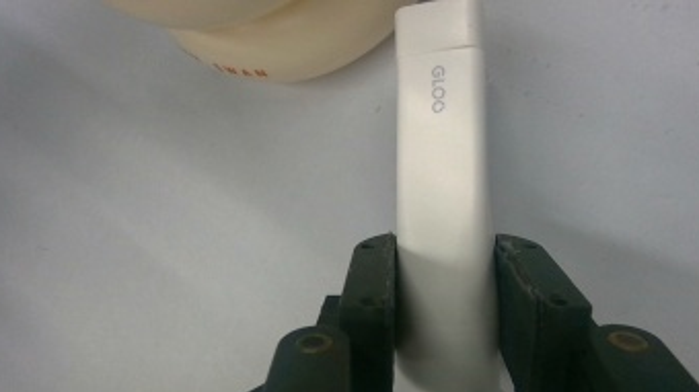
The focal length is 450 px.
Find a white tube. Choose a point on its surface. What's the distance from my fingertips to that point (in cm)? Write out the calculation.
Where the fingertips would meet: at (441, 279), depth ≈ 11.2 cm
White tube: at (447, 310), depth ≈ 8.4 cm
Forward = object depth - fingertip depth = 8.4 - 11.2 = -2.8 cm
Right of the fingertips ≈ -0.1 cm
Down from the fingertips ≈ 0.4 cm
Total distance = √(forward² + right² + down²) = √((-2.8)² + (-0.1)² + 0.4²) = 2.8 cm
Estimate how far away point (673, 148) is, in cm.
10.9
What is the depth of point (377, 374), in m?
0.072
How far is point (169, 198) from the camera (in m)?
0.160
